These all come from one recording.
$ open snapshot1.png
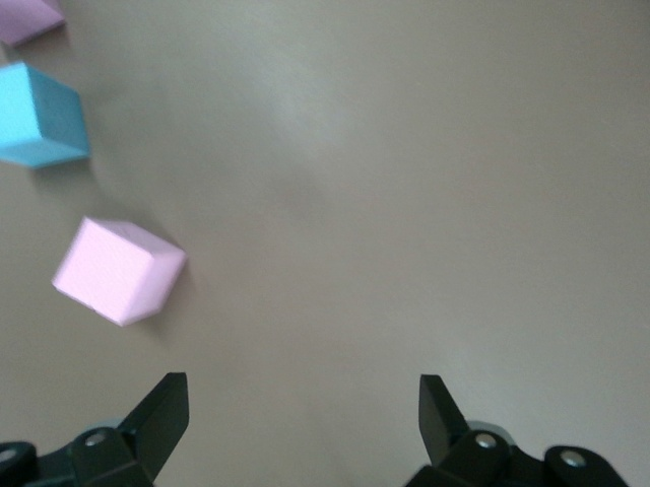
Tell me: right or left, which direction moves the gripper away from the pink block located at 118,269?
right
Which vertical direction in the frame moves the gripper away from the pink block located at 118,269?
down
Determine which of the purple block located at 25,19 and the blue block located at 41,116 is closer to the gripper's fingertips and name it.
blue block
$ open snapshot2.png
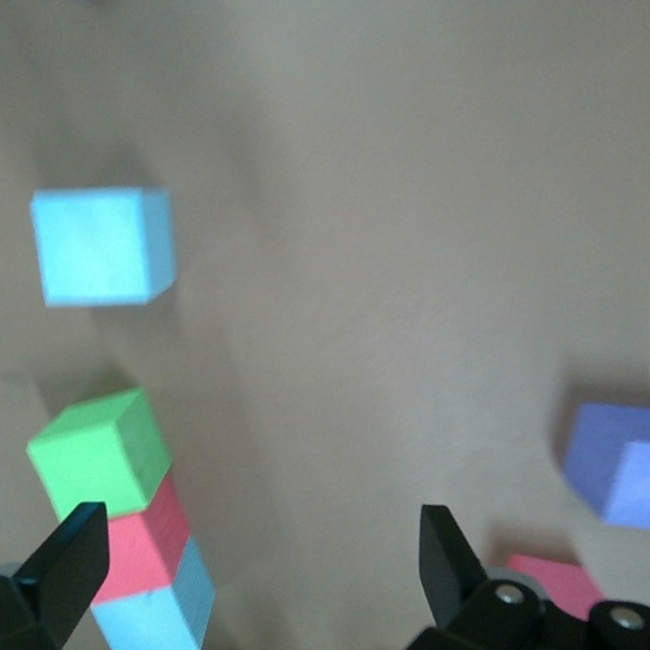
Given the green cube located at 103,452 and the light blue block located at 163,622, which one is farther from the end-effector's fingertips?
light blue block
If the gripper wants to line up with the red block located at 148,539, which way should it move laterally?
left
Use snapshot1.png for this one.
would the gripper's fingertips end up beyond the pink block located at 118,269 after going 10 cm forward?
no
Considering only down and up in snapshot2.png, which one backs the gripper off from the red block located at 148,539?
up
